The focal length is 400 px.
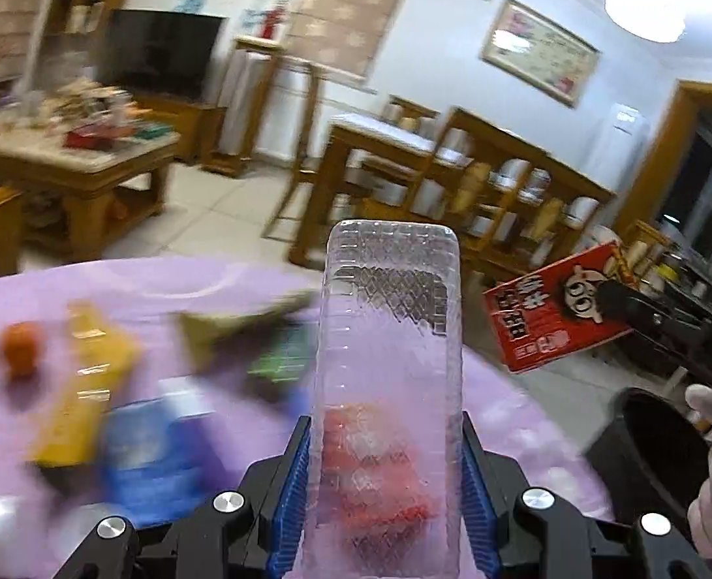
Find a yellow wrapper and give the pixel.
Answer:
(85,386)

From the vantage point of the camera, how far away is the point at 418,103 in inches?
128.42

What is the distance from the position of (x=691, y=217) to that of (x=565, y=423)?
3570mm

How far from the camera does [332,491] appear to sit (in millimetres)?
94

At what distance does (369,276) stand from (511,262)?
1.830 meters

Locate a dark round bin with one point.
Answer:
(652,452)

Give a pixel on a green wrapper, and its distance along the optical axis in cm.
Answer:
(280,358), 28.2 cm

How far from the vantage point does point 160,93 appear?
2837 mm

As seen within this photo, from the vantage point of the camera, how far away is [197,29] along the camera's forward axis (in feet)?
8.578

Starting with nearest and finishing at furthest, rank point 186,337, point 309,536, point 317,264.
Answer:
point 309,536
point 186,337
point 317,264

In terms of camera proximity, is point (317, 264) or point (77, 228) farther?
point (317, 264)

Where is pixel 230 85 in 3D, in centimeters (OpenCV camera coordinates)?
(-105.4, -171.0, 294.9)

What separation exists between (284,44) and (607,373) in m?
3.684

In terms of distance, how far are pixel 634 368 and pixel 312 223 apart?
8.808 feet

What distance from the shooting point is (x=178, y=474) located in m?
0.172

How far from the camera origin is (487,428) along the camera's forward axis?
0.311 m

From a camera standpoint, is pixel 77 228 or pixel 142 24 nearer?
pixel 77 228

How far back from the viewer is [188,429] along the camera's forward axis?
19.7 cm

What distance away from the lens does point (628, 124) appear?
2.739m

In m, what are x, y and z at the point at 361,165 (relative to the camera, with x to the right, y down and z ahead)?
(0.029, -0.905, 2.845)

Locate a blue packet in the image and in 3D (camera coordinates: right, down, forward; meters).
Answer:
(151,458), at (-0.106, 0.083, 0.174)
